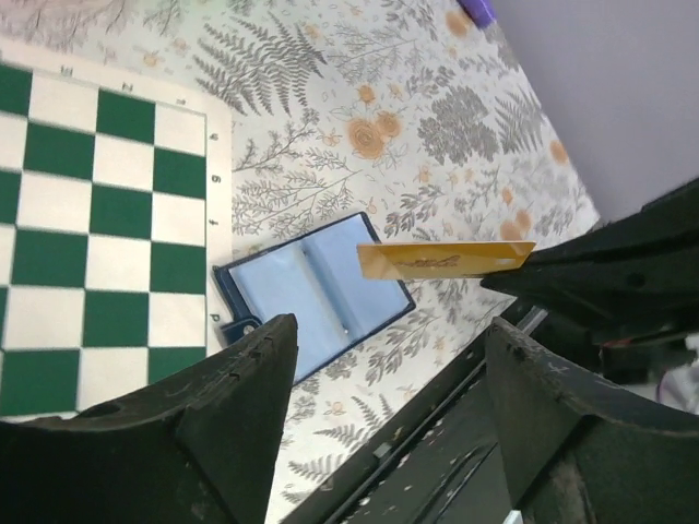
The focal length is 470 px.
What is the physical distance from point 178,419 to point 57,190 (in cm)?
30.1

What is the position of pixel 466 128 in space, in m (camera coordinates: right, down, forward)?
(0.147, -0.167, 0.577)

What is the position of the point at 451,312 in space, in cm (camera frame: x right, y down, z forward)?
(10.5, 5.2, 47.3)

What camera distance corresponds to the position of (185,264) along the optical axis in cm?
34.6

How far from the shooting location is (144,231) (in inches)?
13.32

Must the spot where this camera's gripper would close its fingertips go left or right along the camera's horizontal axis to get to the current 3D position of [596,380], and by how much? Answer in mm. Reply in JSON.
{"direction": "right", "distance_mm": 37}

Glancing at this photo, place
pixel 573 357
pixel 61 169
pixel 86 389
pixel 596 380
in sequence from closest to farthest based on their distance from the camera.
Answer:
pixel 596 380 → pixel 86 389 → pixel 61 169 → pixel 573 357

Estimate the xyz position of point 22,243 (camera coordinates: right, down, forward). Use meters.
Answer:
(-0.195, -0.011, 0.299)

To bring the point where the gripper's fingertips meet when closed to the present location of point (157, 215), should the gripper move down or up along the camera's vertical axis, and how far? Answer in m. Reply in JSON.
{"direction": "up", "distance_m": 0.053}

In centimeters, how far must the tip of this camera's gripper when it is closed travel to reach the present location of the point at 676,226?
15.7

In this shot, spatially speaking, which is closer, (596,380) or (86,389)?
(596,380)

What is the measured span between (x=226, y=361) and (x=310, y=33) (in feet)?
1.49

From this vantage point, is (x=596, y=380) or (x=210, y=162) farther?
(x=210, y=162)

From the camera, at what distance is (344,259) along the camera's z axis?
407mm

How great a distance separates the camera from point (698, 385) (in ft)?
2.26

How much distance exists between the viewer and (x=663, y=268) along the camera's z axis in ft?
0.68

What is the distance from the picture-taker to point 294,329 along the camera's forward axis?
0.15 m

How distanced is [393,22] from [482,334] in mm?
382

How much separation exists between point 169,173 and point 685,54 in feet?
2.09

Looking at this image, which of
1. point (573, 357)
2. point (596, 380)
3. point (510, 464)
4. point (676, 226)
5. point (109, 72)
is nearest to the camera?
point (596, 380)

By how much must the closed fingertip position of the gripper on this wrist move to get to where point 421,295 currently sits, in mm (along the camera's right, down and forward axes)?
(58, 12, 310)

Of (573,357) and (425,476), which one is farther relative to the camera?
(573,357)

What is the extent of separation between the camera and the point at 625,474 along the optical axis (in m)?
0.06

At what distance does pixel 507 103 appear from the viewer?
0.65 meters

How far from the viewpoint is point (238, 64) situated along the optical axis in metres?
0.42

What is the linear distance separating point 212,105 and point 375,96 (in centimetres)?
18.4

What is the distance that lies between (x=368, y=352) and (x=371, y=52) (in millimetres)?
332
